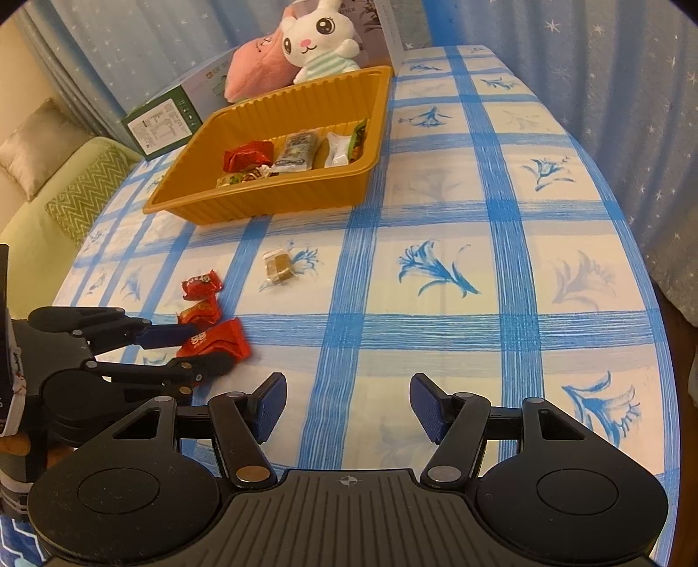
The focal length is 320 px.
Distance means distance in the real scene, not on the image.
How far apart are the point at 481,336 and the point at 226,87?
0.618 metres

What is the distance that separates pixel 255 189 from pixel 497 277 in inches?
8.04

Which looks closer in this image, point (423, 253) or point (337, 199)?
point (423, 253)

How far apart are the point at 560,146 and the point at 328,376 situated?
0.326 metres

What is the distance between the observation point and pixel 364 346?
8.64 inches

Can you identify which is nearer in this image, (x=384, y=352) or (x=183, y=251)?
(x=384, y=352)

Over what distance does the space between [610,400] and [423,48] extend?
71.4cm

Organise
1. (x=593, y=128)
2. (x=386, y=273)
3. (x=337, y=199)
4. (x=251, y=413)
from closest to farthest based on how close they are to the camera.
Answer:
1. (x=251, y=413)
2. (x=386, y=273)
3. (x=337, y=199)
4. (x=593, y=128)

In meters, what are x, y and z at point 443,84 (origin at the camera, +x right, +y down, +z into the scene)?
(0.141, -0.324, 0.393)

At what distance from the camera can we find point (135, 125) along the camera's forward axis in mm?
510

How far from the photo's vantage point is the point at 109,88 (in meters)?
0.884

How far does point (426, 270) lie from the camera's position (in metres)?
0.237

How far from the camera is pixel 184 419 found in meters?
0.080

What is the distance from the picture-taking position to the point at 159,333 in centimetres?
21.8

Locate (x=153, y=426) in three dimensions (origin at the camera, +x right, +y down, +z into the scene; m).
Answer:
(-0.054, 0.035, 0.075)

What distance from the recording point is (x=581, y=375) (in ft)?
0.527

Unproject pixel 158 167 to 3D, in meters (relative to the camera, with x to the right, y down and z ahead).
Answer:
(-0.384, -0.272, 0.541)

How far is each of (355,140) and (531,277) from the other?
0.223 meters

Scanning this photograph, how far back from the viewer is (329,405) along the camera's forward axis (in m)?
0.204

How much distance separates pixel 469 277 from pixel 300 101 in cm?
31.9

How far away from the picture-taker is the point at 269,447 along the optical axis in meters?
0.199

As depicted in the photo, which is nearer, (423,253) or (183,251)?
(423,253)

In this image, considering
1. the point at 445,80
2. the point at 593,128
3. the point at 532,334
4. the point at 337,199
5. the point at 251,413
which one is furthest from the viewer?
the point at 593,128
